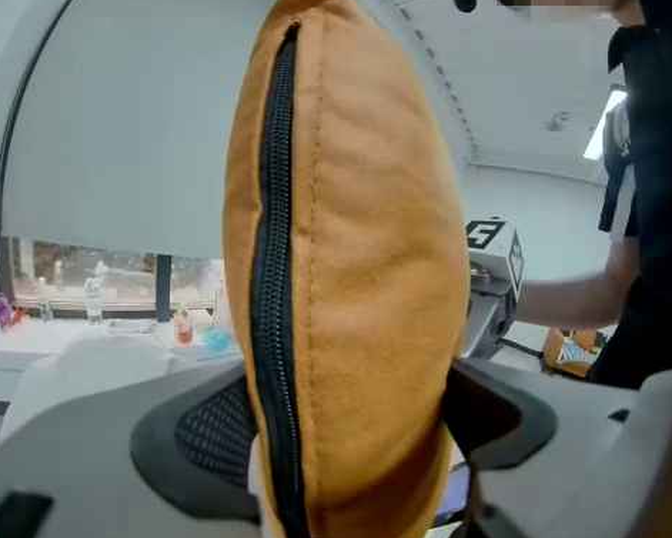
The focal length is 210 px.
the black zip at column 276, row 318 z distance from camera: 64 millimetres
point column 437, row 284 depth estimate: 81 millimetres
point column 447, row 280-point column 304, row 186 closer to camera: Point column 304, row 186
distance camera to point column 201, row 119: 837 millimetres
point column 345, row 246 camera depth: 67 millimetres
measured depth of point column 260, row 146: 61 millimetres
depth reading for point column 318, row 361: 65 millimetres
